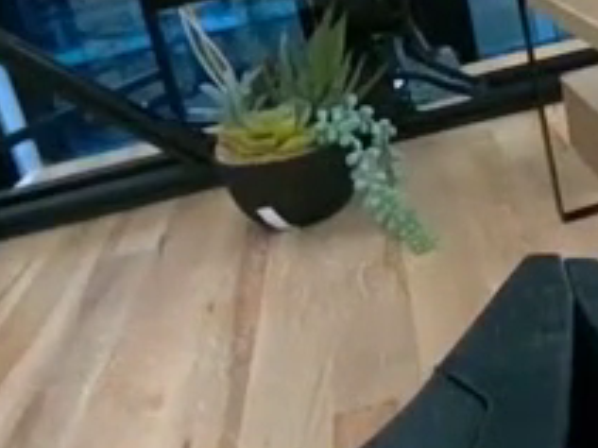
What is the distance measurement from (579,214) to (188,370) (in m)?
0.242

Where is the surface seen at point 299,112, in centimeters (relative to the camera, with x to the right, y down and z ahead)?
(0.3, -7.7, 63.3)

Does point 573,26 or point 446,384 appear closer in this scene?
point 446,384

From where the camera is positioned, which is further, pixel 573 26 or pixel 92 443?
pixel 92 443

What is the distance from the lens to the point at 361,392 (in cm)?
44.9

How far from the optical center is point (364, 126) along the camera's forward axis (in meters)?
0.639

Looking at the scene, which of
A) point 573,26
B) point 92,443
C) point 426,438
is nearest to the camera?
point 426,438

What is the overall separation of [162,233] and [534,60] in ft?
1.120

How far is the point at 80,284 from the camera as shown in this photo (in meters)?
0.672

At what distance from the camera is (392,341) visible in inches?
18.89

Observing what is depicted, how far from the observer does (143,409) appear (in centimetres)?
49.6

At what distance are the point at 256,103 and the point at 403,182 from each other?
0.121 meters

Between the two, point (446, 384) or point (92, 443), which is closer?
point (446, 384)

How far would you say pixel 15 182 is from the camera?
2.930 feet

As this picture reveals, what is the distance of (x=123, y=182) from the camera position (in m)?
0.815

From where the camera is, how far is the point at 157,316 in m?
0.592

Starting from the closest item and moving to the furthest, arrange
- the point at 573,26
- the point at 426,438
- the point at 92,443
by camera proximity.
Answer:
the point at 426,438
the point at 573,26
the point at 92,443

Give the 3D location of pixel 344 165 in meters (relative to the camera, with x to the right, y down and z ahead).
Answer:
(0.034, -0.040, 0.639)

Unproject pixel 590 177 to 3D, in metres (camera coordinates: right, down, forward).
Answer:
(0.195, -0.030, 0.590)

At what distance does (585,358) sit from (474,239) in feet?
1.578

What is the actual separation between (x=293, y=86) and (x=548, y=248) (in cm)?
22.6

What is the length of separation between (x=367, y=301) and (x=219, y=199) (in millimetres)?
260

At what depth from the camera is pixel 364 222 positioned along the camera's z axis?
0.632 meters
